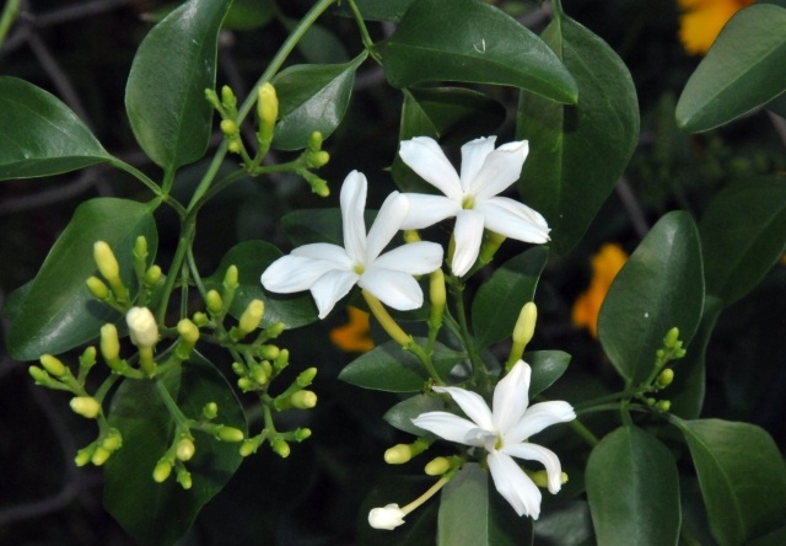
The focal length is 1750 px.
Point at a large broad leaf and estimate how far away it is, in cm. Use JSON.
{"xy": [579, 135], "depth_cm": 26.5}
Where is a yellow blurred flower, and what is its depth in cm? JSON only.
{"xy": [598, 287], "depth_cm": 39.7}
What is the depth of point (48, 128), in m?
0.255
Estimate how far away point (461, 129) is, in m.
0.277
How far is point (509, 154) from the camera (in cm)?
24.7
